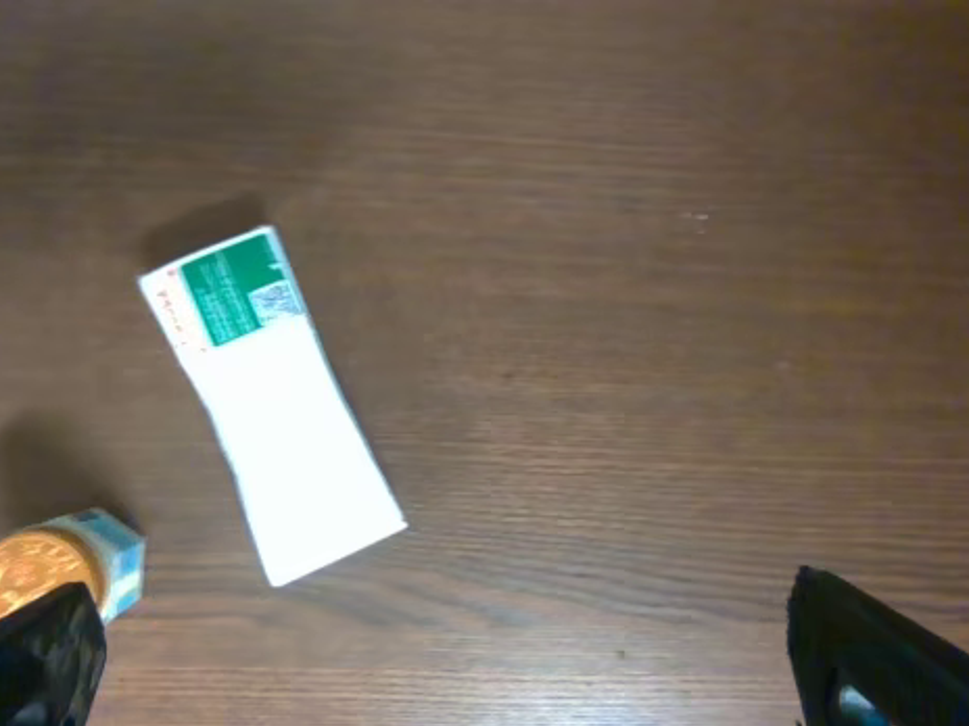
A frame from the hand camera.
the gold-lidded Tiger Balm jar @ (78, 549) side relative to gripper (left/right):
left
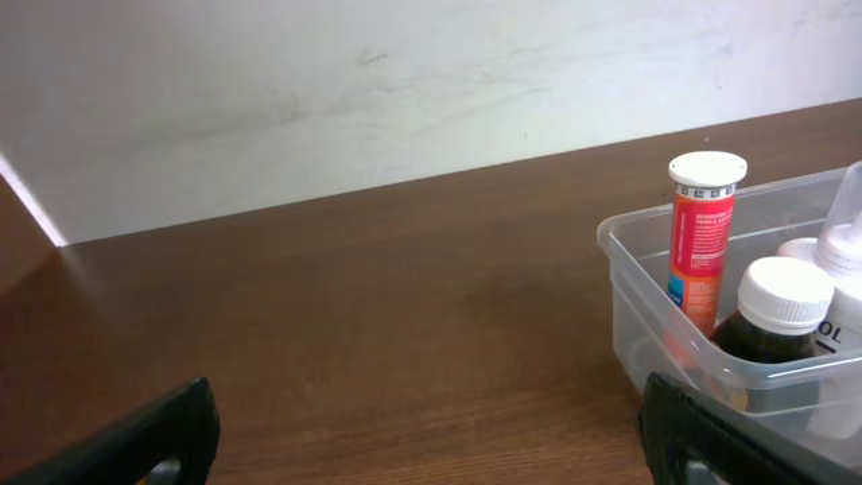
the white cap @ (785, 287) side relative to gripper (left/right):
right
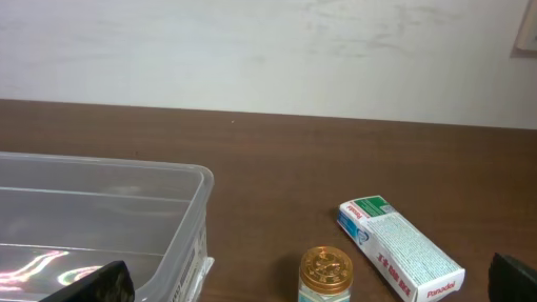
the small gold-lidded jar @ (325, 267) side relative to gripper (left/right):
right
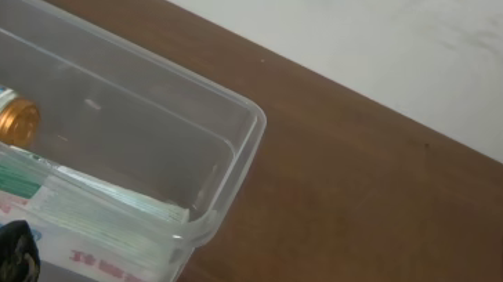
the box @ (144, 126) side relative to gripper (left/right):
left
